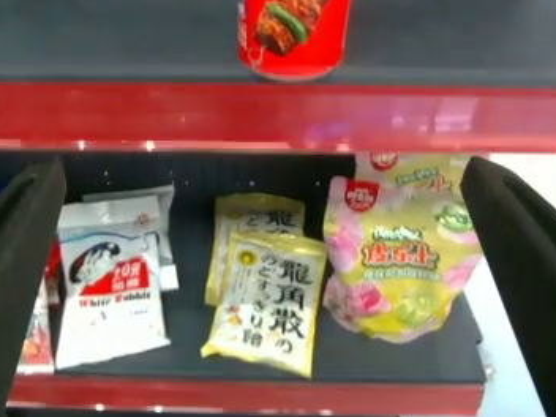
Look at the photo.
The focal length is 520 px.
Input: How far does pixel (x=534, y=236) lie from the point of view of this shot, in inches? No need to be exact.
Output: 4 inches, roughly.
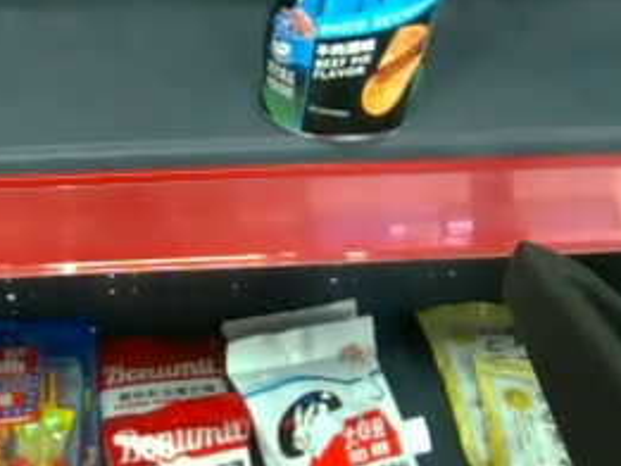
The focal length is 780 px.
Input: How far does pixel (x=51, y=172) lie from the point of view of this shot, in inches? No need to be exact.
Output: 11 inches, roughly.
